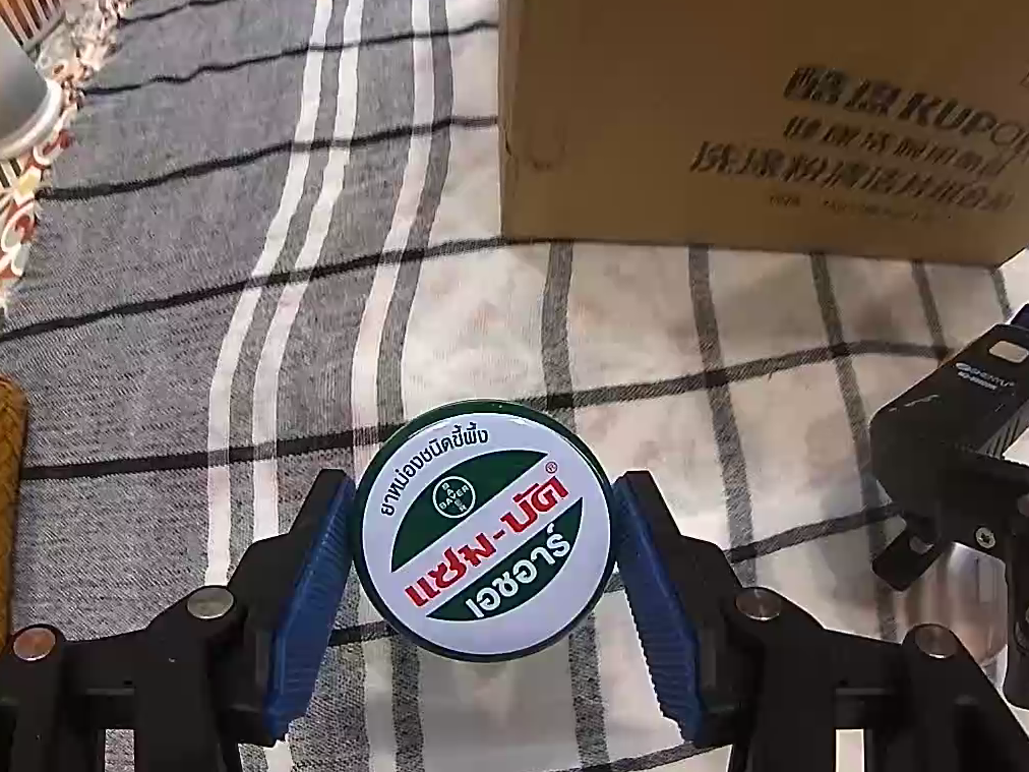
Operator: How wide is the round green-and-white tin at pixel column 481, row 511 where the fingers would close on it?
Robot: It measures about 4.5cm.
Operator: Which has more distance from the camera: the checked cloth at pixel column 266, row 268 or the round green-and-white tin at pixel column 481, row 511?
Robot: The checked cloth is further.
